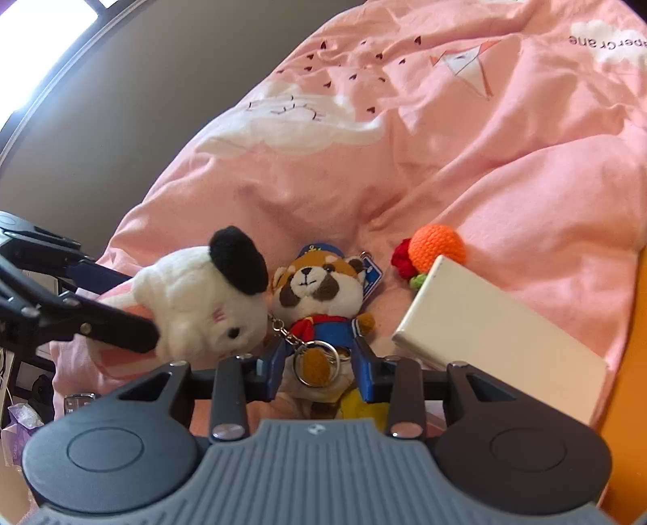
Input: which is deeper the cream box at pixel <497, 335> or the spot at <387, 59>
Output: The spot at <387, 59>.
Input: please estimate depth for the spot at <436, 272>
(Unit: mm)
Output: 170 mm.
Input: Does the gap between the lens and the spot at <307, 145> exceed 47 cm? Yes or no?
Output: No.
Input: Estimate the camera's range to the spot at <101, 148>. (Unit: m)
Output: 0.85 m.
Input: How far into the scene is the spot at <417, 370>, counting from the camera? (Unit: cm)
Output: 9 cm.
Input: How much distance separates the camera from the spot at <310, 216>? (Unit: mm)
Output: 241 mm.
